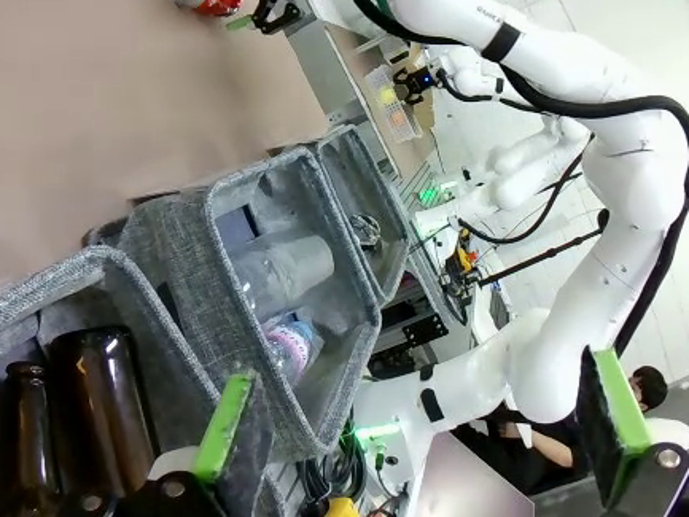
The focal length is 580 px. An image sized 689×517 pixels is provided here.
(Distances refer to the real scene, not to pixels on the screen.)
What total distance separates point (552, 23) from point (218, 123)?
9.781ft

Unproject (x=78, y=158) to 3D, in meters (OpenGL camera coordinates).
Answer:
(-0.217, 0.080, -0.433)

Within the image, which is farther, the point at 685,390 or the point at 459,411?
the point at 685,390

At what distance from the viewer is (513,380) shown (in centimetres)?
83.1

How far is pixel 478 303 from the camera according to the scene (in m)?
2.310

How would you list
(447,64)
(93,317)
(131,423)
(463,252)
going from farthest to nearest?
(463,252)
(447,64)
(93,317)
(131,423)

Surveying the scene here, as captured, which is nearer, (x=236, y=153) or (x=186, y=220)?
(x=186, y=220)

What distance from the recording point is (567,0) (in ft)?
9.736

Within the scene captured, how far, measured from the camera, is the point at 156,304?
0.338 metres

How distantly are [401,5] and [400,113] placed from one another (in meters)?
1.403

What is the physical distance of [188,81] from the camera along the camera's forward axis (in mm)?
642

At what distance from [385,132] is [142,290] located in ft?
5.490

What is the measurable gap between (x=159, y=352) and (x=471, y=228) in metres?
1.955

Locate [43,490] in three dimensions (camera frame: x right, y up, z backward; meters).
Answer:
(-0.151, -0.120, -0.249)

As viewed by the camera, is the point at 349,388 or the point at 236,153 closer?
the point at 349,388

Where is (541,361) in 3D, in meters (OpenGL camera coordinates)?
(0.280, -0.149, -0.782)

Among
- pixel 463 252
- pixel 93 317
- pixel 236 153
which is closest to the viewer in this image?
pixel 93 317

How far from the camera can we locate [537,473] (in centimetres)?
229.7

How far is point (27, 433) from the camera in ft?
0.859

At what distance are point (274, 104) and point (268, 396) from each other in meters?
0.576

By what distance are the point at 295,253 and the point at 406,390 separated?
0.407 m

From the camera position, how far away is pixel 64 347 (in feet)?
1.014

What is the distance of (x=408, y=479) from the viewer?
97.5 cm
